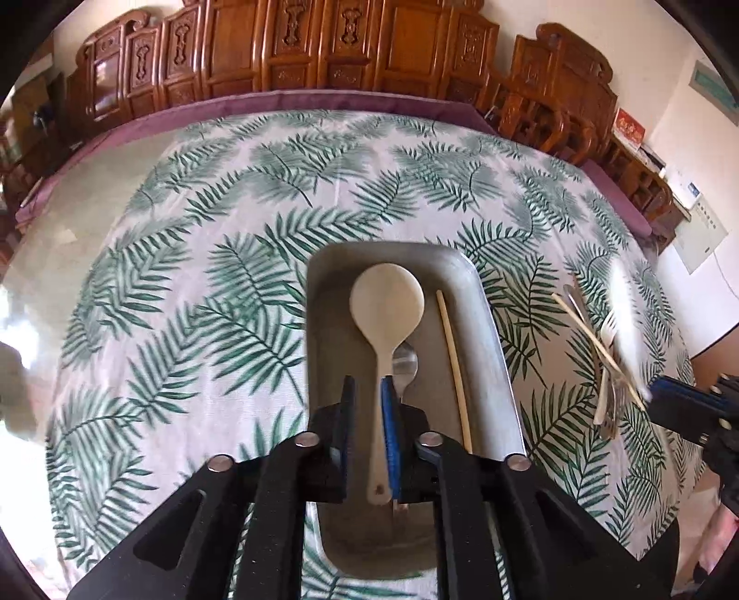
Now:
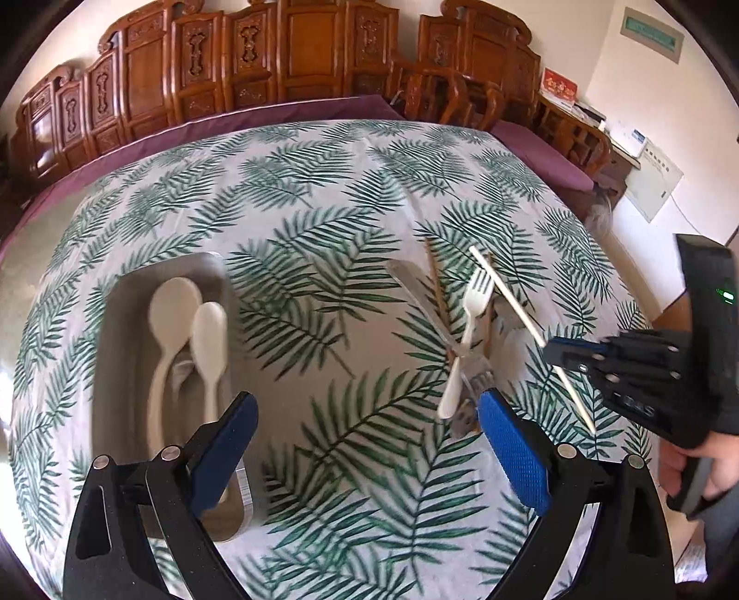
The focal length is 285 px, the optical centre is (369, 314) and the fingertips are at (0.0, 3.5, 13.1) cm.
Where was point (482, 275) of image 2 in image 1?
[614, 314]
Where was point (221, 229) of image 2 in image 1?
[400, 216]
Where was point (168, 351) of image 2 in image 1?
[388, 347]
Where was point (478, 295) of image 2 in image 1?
[610, 330]
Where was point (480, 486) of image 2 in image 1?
[608, 478]
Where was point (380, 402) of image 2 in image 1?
[562, 409]
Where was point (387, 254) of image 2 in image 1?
[552, 282]
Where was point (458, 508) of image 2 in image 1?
[596, 495]
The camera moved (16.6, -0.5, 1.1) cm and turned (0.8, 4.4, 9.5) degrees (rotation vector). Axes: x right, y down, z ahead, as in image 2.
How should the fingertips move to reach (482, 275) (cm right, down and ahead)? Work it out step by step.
In image 1: (614, 314)
Lens distortion: too large to triangulate
Depth ≈ 26.8 cm
Right of the camera ≈ 11.3 cm
Down from the camera ≈ -3.9 cm
Offset = (right, down, depth) - fingertips = (11.3, -3.9, 26.8) - (0.0, 3.5, 13.1) = (11.3, -7.4, 13.7) cm
Between the fingers? no
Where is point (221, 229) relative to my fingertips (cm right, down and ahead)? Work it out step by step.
In image 1: (400, 216)
Lens distortion: too large to triangulate
Depth ≈ 28.8 cm
Right of the camera ≈ -17.2 cm
Down from the camera ≈ -9.9 cm
Offset = (right, down, depth) - fingertips = (-17.2, -9.9, 28.8) - (0.0, 3.5, 13.1) = (-17.2, -13.4, 15.7) cm
Between the fingers? no
